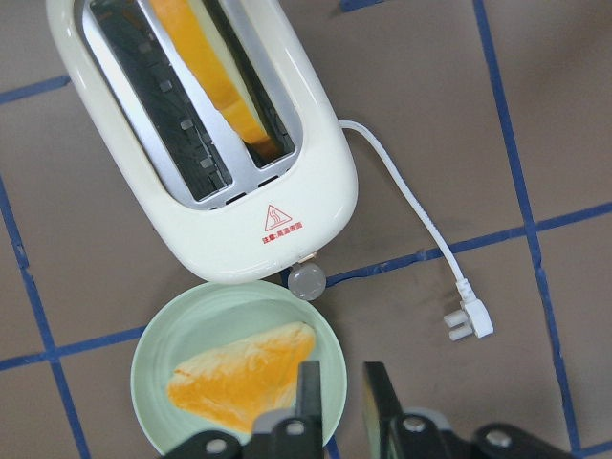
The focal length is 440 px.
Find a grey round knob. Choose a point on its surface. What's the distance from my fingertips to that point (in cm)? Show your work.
Where the fingertips would meet: at (341, 392), depth ≈ 16.0 cm
Grey round knob: at (307, 279), depth ≈ 28.6 cm
Forward = object depth − fingertip depth = 28.6 − 16.0 = 12.6 cm
Right of the fingertips ≈ -1.3 cm
Down from the fingertips ≈ -2.6 cm
Total distance = √(forward² + right² + down²) = √(12.6² + (-1.3)² + (-2.6)²) = 12.9 cm
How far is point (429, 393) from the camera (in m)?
0.44
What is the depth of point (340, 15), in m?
0.41
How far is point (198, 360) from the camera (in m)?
0.40
